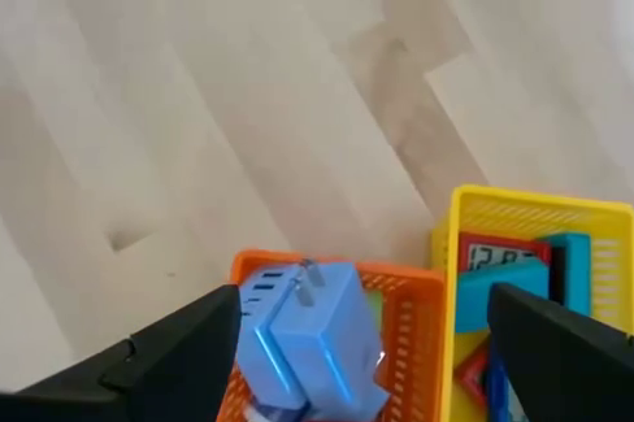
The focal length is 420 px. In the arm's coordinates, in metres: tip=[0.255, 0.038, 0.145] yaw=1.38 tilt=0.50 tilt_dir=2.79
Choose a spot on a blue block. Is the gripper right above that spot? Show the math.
Blue block: pixel (312, 340)
Going straight down, the gripper lands at: (338, 298)
Gap right in the picture ≈ -0.011 m
Gap up in the picture ≈ -0.017 m
Picture right, in the arm's axes = (cos(yaw), sin(yaw)) = (cos(1.38), sin(1.38)) = (0.190, 0.982)
Picture up, in the arm's axes = (-sin(yaw), cos(yaw)) = (-0.982, 0.190)
Move = gap right × picture right + gap up × picture up = -0.011 × (0.190, 0.982) + (-0.017) × (-0.982, 0.190) = (0.015, -0.014) m
Goal = tip + move = (0.255, 0.038) + (0.015, -0.014) = (0.270, 0.024) m
Length of the move = √(0.015² + (-0.014)²) = 0.021 m
Lined up (within 0.02 m)? 0.021 ≥ 0.02, so no
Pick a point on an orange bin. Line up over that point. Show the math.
Orange bin: pixel (416, 340)
Going straight down, the gripper lands at: (338, 298)
Gap right in the picture ≈ 0.051 m
Gap up in the picture ≈ -0.025 m
Picture right, in the arm's axes = (cos(yaw), sin(yaw)) = (cos(1.38), sin(1.38)) = (0.190, 0.982)
Picture up, in the arm's axes = (-sin(yaw), cos(yaw)) = (-0.982, 0.190)
Move = gap right × picture right + gap up × picture up = 0.051 × (0.190, 0.982) + (-0.025) × (-0.982, 0.190) = (0.034, 0.045) m
Goal = tip + move = (0.255, 0.038) + (0.034, 0.045) = (0.289, 0.083) m
Length of the move = √(0.034² + 0.045²) = 0.056 m
Lined up before moving (within 0.02 m)? 0.056 ≥ 0.02, so no
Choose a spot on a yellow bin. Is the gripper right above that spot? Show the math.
Yellow bin: pixel (611, 265)
Going straight down, the gripper lands at: (338, 298)
Gap right in the picture ≈ 0.168 m
Gap up in the picture ≈ 0.018 m
Picture right, in the arm's axes = (cos(yaw), sin(yaw)) = (cos(1.38), sin(1.38)) = (0.190, 0.982)
Picture up, in the arm's axes = (-sin(yaw), cos(yaw)) = (-0.982, 0.190)
Move = gap right × picture right + gap up × picture up = 0.168 × (0.190, 0.982) + 0.018 × (-0.982, 0.190) = (0.014, 0.168) m
Goal = tip + move = (0.255, 0.038) + (0.014, 0.168) = (0.269, 0.206) m
Length of the move = √(0.014² + 0.168²) = 0.169 m
Lined up (within 0.02 m)? 0.169 ≥ 0.02, so no
